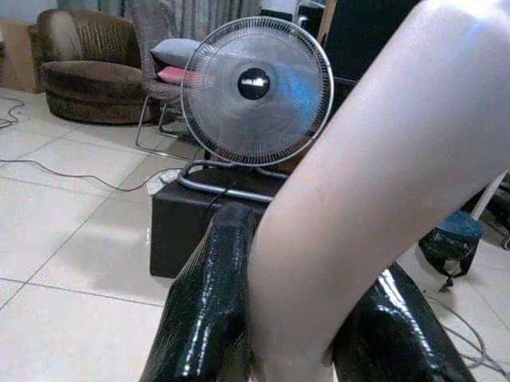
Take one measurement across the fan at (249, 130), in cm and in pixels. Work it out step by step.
Physical size: about 50.2 cm
Opposite edges: (238, 196), (270, 17)
Size in pixels = sqrt((270 - 238)^2 + (196 - 17)^2) = 182 px
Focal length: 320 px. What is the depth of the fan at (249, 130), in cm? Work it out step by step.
Distance = focal length * physical size / size in pixels = 320 * 50.2 / 182 = 88.3 cm
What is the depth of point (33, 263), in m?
0.949
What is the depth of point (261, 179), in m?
1.030
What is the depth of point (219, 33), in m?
0.903
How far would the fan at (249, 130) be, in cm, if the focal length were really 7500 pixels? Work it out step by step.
Distance = focal length * physical size / size in pixels = 7500 * 50.2 / 182 = 2068.7 cm
